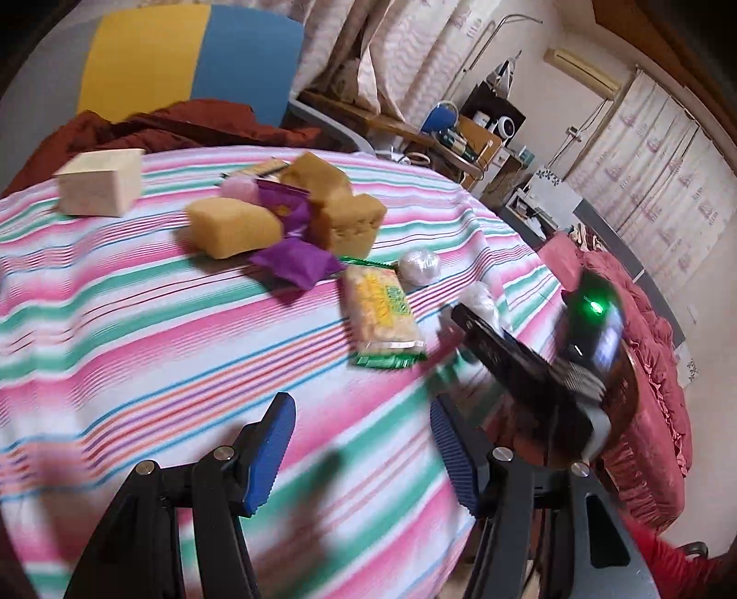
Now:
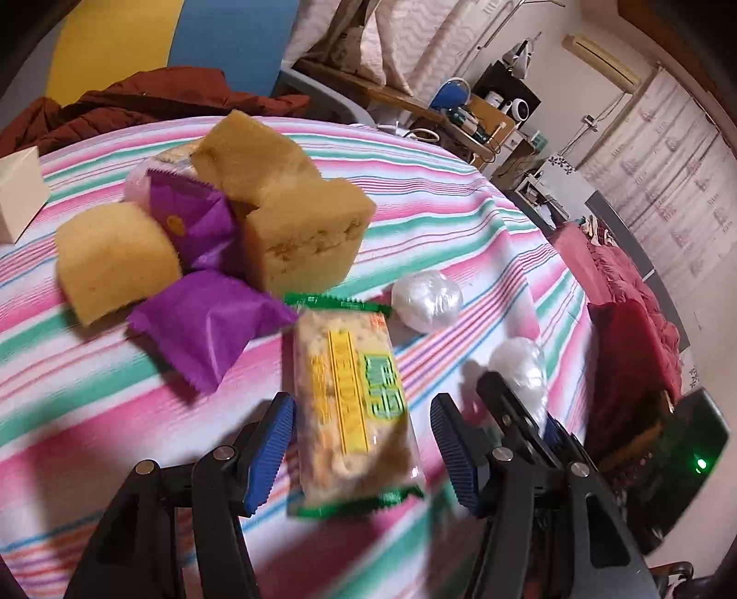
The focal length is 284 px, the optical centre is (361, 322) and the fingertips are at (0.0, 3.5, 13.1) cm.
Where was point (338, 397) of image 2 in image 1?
[374, 302]
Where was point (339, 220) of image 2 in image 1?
[368, 215]
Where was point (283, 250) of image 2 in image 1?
[339, 230]
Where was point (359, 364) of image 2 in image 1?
[383, 289]
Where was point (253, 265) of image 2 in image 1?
[322, 237]
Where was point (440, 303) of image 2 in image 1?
[426, 262]
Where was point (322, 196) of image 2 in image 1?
[358, 202]
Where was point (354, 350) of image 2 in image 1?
[380, 283]
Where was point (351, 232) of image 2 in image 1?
[374, 224]
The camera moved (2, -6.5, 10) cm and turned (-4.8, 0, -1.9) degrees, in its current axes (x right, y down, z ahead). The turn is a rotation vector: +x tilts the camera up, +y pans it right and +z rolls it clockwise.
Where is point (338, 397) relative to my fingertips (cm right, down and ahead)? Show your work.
In image 1: (374, 302)
Lens distortion: small
Corrected for the turn = (374, 302) rotated by (4.8, 0, 1.9) degrees = (375, 278)
Shift in y = 278 − 397 = -119 px
Pixels from centre = 278 − 322 = -44 px
Depth = (focal length × move down − pixels from centre × move ahead) / shift = (284 × (-6.5) − (-44) × 10) / (-119) = (-1846 − (-440)) / (-119) = -1406 / (-119) = 11.8 cm
Right of the camera = (x − centre x) × depth / focal length = (338 − 361) × 11.8 / 284 = -1.0 cm
Down from the camera = (y − centre y) × depth / focal length = (397 − 322) × 11.8 / 284 = 3.1 cm
Offset = (right, down, depth) − fingertips = (-1.0, 3.1, 11.8) − (0.0, 3.5, 13.1) = (-1.0, -0.4, -1.3) cm
Would the fingertips close on that exact spot? yes
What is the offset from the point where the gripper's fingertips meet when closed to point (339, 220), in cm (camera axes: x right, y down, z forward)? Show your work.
In image 1: (368, 215)
Lens distortion: small
Corrected for the turn = (368, 215) rotated by (4.8, 0, 1.9) degrees = (372, 187)
Shift in x = 372 − 339 = 33 px
Pixels from centre = 372 − 361 = 11 px
Depth = (focal length × move right − pixels from centre × move ahead) / shift = (284 × 2 − 11 × 10) / 33 = (568 − 110) / 33 = 458 / 33 = 13.9 cm
Right of the camera ≈ -1.2 cm
Down from the camera ≈ -5.3 cm
Offset = (right, down, depth) − fingertips = (-1.2, -5.3, 13.9) − (0.0, 3.5, 13.1) = (-1.2, -8.8, 0.8) cm
Would the fingertips close on that exact spot? no
